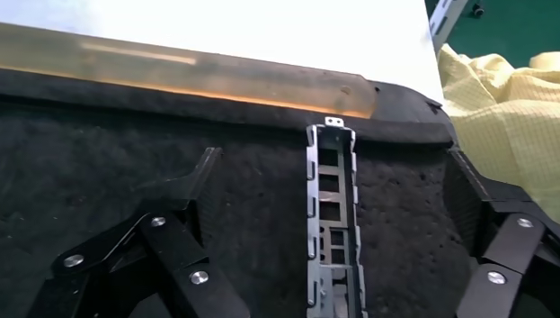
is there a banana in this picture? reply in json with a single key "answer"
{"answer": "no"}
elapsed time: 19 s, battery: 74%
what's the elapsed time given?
19 s
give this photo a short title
metal bracket between black grippers
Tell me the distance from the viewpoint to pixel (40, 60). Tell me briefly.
Looks like 11.6 in.
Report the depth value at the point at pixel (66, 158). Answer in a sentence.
That's 10.2 in.
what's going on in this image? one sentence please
a long slotted metal piece lies on a dark surface between black gripper fingers, with a translucent bar behind it and a yellow cloth off to the right.
